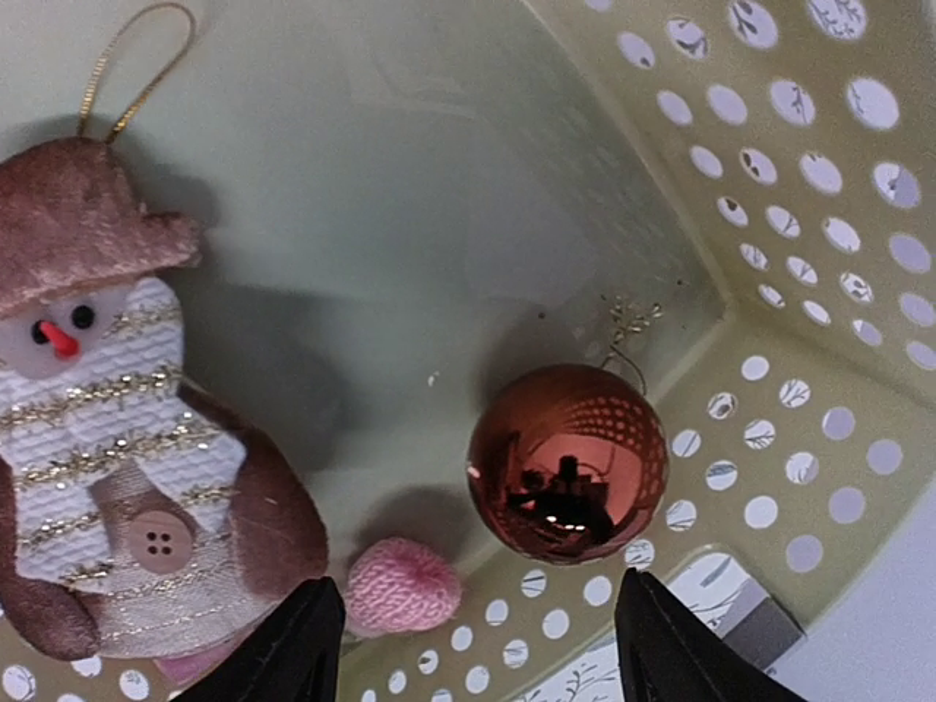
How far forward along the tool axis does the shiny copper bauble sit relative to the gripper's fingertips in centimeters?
approx. 1.8 centimeters
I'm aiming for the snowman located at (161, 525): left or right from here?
left
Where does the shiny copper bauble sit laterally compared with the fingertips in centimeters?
right: 1.8 centimeters
